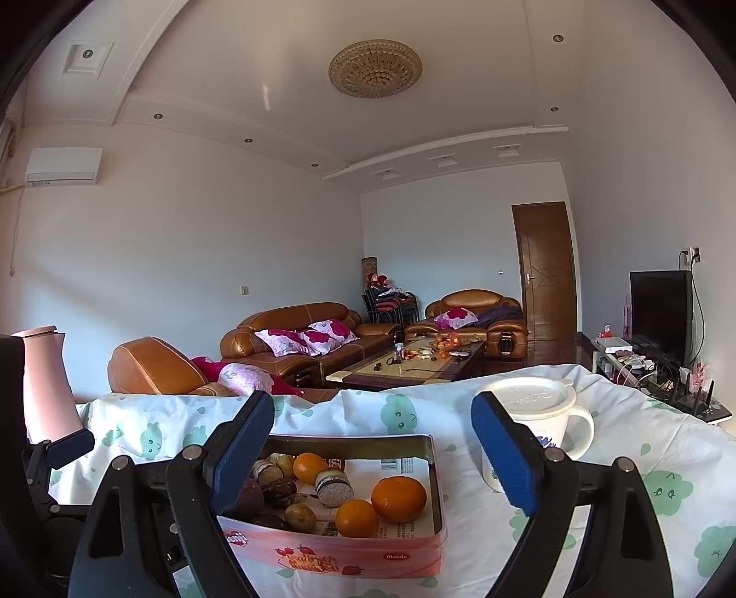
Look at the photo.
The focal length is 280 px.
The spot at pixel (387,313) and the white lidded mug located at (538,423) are 157.1 in apart.
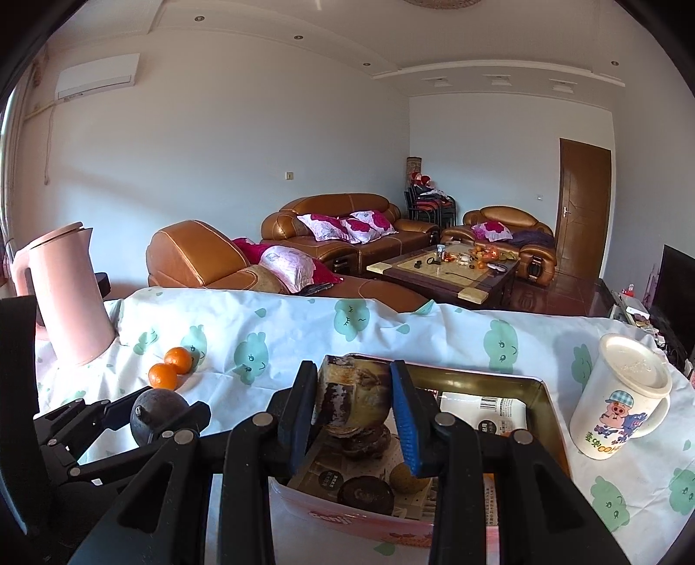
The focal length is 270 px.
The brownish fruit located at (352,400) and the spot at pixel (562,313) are 116.6 in apart.
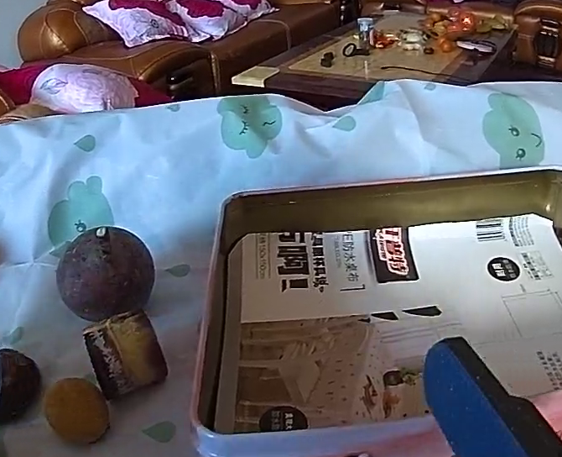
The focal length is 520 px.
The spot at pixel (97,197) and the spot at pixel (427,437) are 9.7 in apart.
